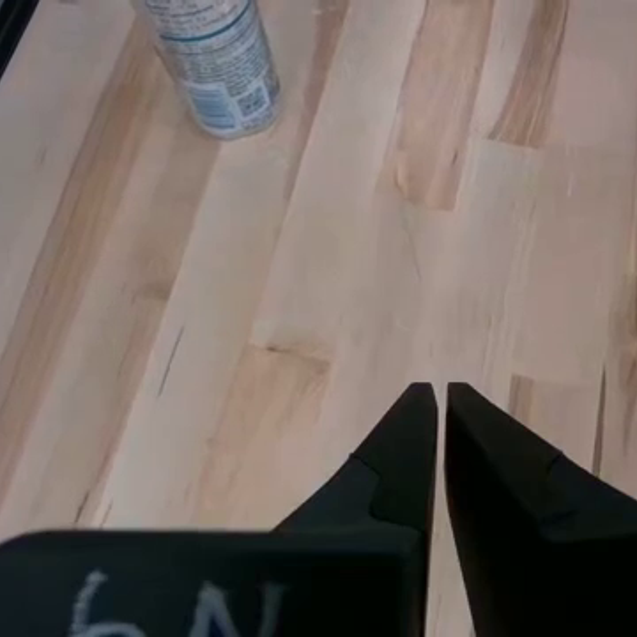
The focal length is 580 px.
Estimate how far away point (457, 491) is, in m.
0.089
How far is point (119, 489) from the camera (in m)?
0.267
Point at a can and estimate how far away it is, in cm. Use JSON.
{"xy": [213, 46], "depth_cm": 25.5}
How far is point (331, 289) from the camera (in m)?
0.295
